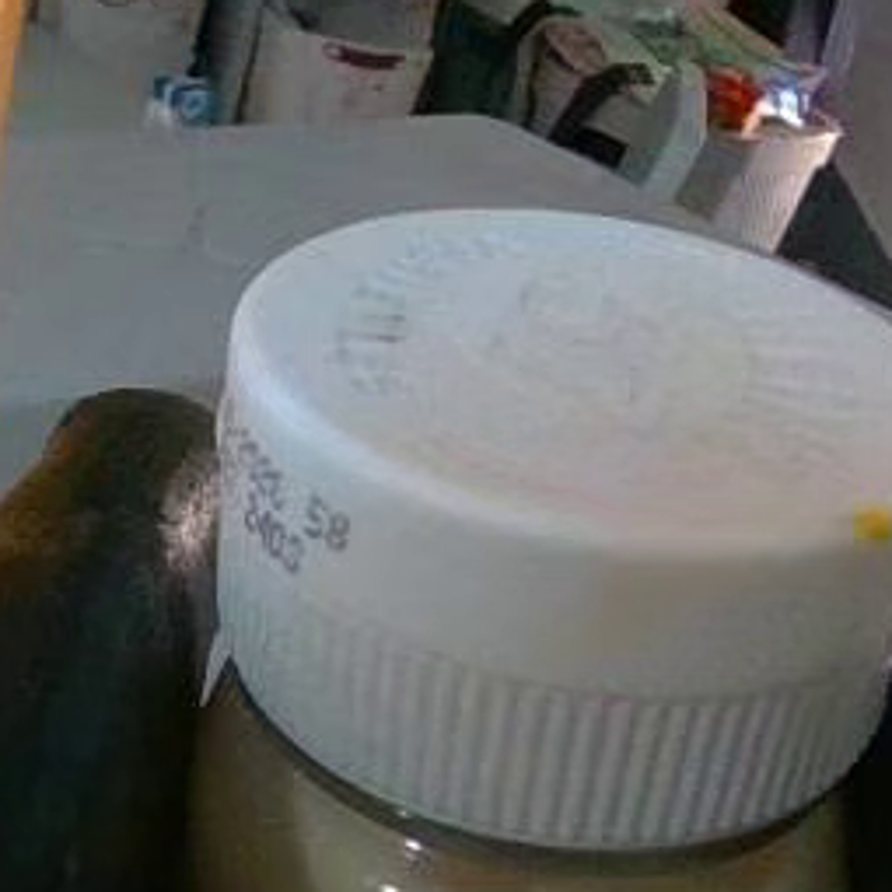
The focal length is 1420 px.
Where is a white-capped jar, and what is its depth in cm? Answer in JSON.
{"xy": [589, 487], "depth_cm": 6.1}
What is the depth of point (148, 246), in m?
0.431
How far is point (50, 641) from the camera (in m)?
0.064
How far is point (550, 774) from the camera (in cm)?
6.2
